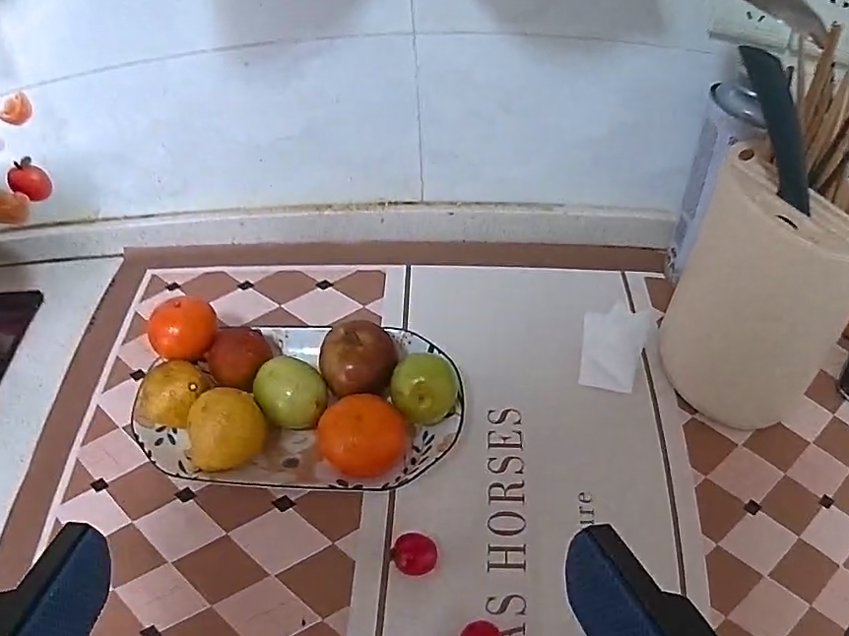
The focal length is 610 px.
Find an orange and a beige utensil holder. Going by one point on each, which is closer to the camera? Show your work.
Orange: pixel (364, 437), depth ≈ 42.9 cm
Beige utensil holder: pixel (774, 282), depth ≈ 33.9 cm
Compare the depths: 33.9 < 42.9
Answer: beige utensil holder
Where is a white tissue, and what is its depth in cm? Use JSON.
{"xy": [616, 335], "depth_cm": 49.4}
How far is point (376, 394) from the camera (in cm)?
47.3
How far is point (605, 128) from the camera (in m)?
0.501
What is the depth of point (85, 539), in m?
0.103
